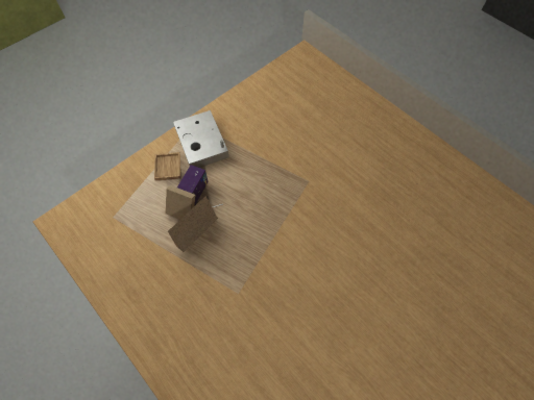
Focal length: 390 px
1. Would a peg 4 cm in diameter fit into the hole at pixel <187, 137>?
no
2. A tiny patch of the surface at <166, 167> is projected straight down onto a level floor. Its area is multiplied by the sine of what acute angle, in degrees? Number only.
90
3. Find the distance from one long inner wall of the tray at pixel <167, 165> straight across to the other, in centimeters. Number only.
6
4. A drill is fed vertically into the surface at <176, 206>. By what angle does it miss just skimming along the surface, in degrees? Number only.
29
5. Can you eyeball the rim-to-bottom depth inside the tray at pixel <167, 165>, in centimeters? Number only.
1
